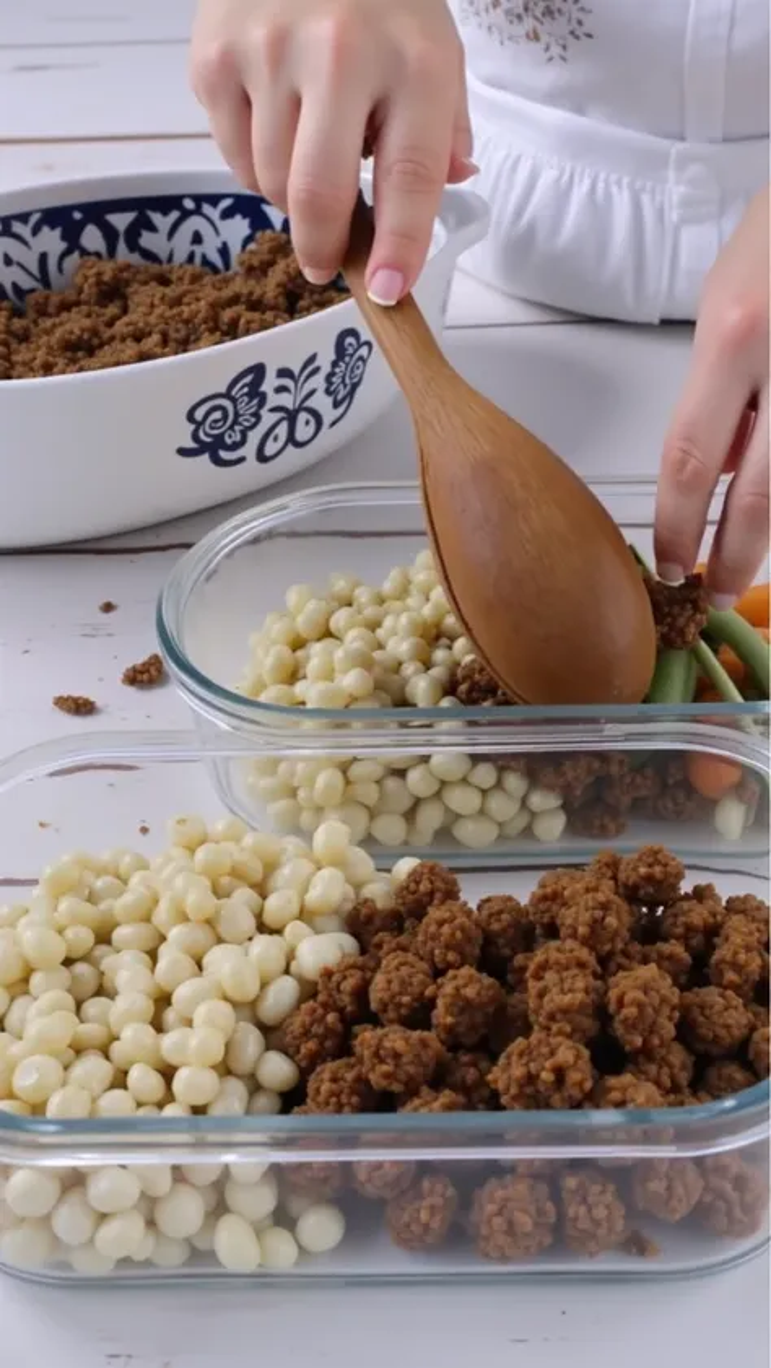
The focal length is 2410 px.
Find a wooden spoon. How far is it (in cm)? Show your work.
Pixel: (514, 529)
Edge pixels: (353, 217), (612, 700)
Span in the image = √((612 - 353)² + (700 - 217)²) = 548 px
Actual span ≈ 18.0 cm
Distance = focal length · actual span / span in the image = 2410 · 18.0 / 548 = 79.2 cm
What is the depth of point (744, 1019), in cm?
68.4
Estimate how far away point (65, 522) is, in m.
0.936
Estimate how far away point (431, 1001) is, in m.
0.694
